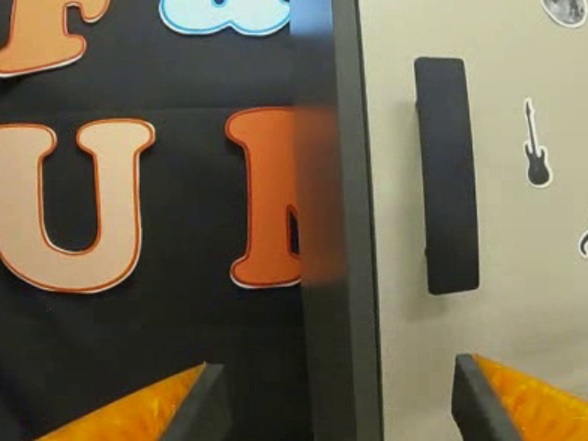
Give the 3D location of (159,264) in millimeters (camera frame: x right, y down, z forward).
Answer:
(-211, 83, 736)

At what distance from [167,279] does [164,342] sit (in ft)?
0.407

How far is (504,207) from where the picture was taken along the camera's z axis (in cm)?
27.8

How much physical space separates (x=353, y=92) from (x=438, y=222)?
10.7cm

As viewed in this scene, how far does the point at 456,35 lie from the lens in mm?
270

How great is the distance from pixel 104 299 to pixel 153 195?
0.702ft

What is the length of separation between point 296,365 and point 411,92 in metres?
0.617

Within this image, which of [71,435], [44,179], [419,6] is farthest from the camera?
[44,179]

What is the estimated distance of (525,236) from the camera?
28.0 cm

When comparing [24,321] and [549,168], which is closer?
[549,168]

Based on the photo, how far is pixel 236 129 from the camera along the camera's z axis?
0.717m

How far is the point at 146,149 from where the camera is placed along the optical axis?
718mm

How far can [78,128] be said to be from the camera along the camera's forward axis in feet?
2.351

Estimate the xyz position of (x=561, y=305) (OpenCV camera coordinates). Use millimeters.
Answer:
(180, 73, 289)

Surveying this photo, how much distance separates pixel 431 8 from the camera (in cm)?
27.0

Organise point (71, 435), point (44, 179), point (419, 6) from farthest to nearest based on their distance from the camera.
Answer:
1. point (44, 179)
2. point (419, 6)
3. point (71, 435)

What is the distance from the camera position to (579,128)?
0.917ft

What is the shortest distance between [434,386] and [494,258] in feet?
0.336

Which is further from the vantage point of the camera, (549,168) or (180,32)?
(180,32)

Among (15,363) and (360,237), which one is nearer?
(360,237)

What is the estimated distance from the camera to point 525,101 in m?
0.273

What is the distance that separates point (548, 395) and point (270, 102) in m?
0.687

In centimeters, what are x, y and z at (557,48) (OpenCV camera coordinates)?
(18.3, -13.0, 27.6)
